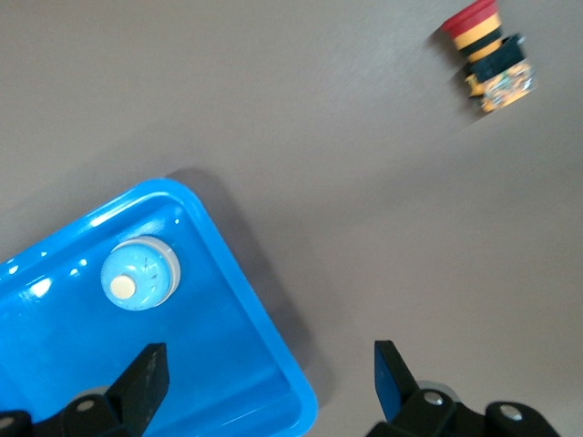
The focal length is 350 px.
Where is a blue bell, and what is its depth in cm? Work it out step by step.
Position in the image: (139, 272)
Opposite edges: (112, 301), (167, 246)
Span in pixels = sqrt((167 - 112)**2 + (301 - 246)**2) = 78 px
Physical span ~ 6.2 cm
Distance from the camera = focal length * physical span / span in pixels = 350 * 6.2 / 78 = 27.8 cm
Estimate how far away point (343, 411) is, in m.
0.347
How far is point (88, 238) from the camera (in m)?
0.294
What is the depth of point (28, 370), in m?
0.343
